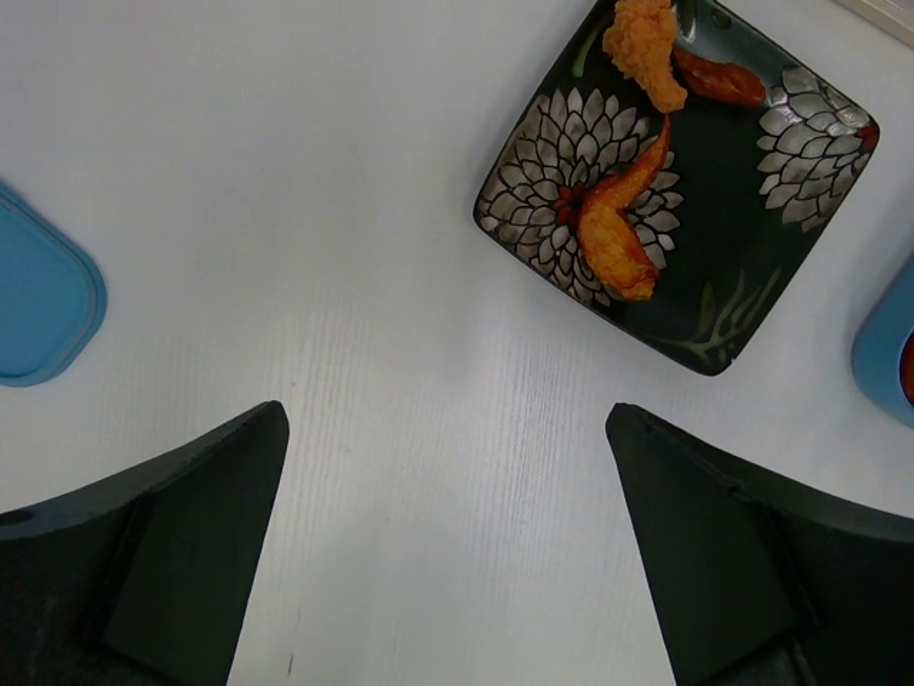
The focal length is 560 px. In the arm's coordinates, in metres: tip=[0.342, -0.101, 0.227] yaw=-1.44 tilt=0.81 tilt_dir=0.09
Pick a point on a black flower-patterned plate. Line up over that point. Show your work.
Black flower-patterned plate: at (753, 182)
Spot straight below the gripper: (441, 358)
Offset right in the image ~ 0.198 m
Offset up in the image ~ 0.114 m
Image right, in the arm's axes = (cos(yaw), sin(yaw)) = (cos(-1.44), sin(-1.44)) = (0.130, -0.991)
Image up, in the arm's axes = (-sin(yaw), cos(yaw)) = (0.991, 0.130)
Move = offset right * image right + offset up * image up = 0.198 * (0.130, -0.991) + 0.114 * (0.991, 0.130) = (0.139, -0.181) m
Target = tip + move = (0.342, -0.101) + (0.139, -0.181) = (0.481, -0.282) m
Distance to move = sqrt(0.139**2 + (-0.181)**2) = 0.228 m
Lined up to begin with (within 0.02 m)? 0.228 >= 0.02, so no
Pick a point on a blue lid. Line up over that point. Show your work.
Blue lid: at (52, 286)
Spot straight below the gripper: (441, 358)
Offset right in the image ~ -0.245 m
Offset up in the image ~ 0.044 m
Image right, in the arm's axes = (cos(yaw), sin(yaw)) = (cos(-1.44), sin(-1.44)) = (0.130, -0.991)
Image up, in the arm's axes = (-sin(yaw), cos(yaw)) = (0.991, 0.130)
Move = offset right * image right + offset up * image up = -0.245 * (0.130, -0.991) + 0.044 * (0.991, 0.130) = (0.012, 0.249) m
Target = tip + move = (0.342, -0.101) + (0.012, 0.249) = (0.354, 0.148) m
Distance to move = sqrt(0.012**2 + 0.249**2) = 0.249 m
Lined up to begin with (within 0.02 m)? 0.249 >= 0.02, so no
